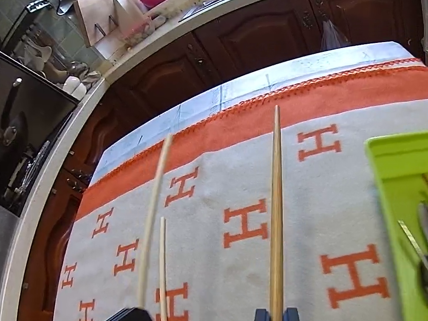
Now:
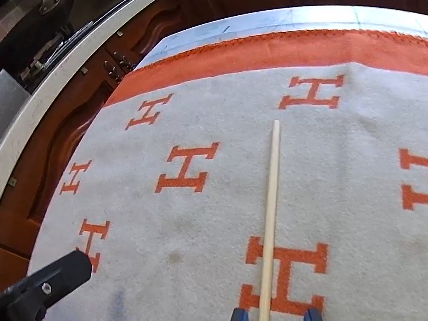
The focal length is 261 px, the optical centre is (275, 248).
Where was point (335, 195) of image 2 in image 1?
[190, 254]
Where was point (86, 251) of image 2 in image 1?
[85, 320]
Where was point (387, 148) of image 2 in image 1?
[217, 212]
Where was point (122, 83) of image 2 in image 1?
[83, 200]
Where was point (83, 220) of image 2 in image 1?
[80, 301]
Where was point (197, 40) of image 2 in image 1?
[124, 154]
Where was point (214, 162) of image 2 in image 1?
[138, 251]
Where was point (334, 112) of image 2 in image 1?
[191, 199]
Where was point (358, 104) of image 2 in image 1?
[203, 188]
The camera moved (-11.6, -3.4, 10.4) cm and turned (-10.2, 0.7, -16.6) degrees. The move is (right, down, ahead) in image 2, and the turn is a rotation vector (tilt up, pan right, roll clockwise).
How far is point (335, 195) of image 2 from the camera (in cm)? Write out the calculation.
Match in image 1: (190, 254)
Lens distortion: small
Corrected for the turn = (190, 254) rotated by (10.2, -0.7, 16.6) degrees = (193, 182)
Shift in x = 193 - 335 = -142 px
Pixels from centre = 193 - 275 = -82 px
Depth = (focal length * move right - pixels from centre * move ahead) / shift = (261 * (-11.6) - (-82) * 10.4) / (-142) = (-3027.6 - (-852.8)) / (-142) = -2174.8 / (-142) = 15.3 cm
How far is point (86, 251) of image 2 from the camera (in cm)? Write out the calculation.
Match in image 1: (85, 320)
Lens distortion: too large to triangulate
Estimated depth ≈ 18.4 cm
